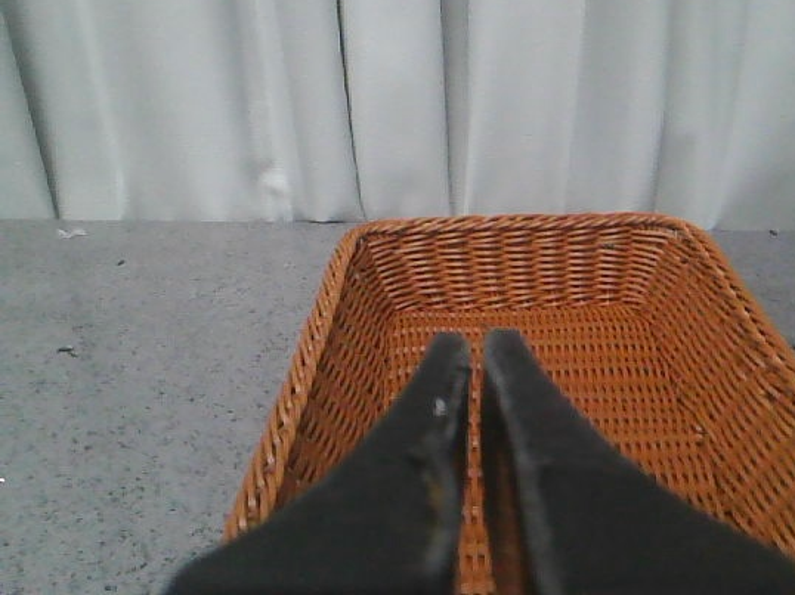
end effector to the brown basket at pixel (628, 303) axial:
35 cm
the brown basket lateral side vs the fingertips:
right
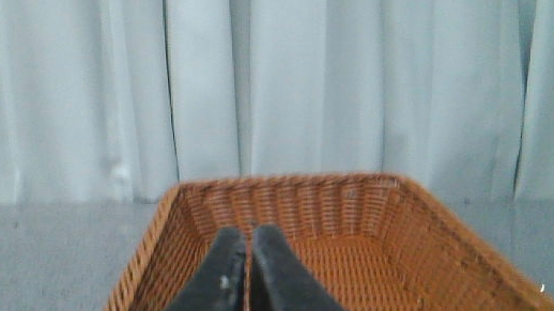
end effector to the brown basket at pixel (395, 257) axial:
30 cm
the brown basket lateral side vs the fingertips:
right
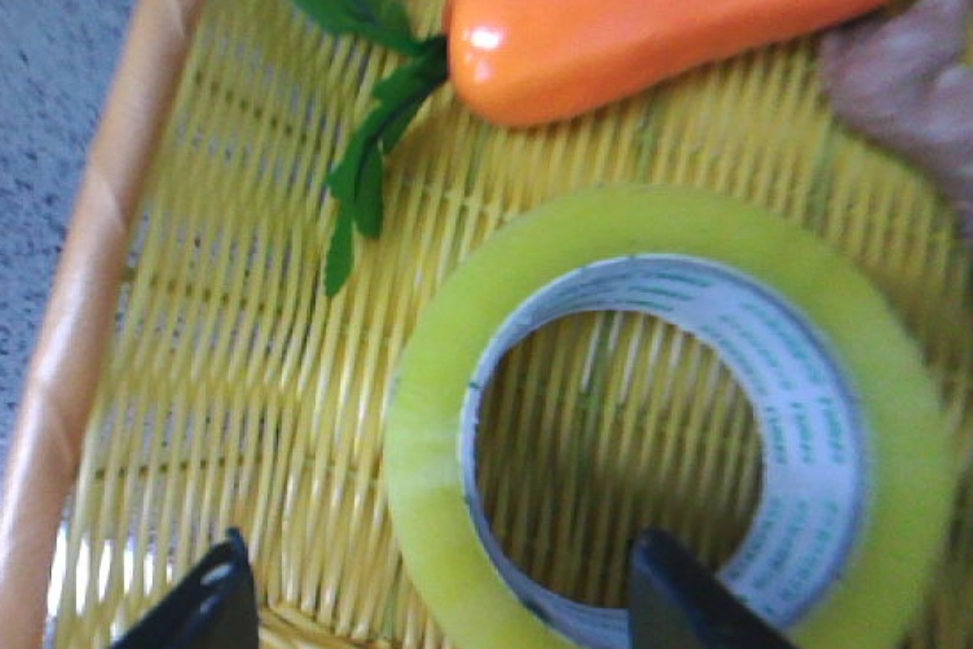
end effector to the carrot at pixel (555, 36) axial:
12 cm
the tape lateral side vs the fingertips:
right
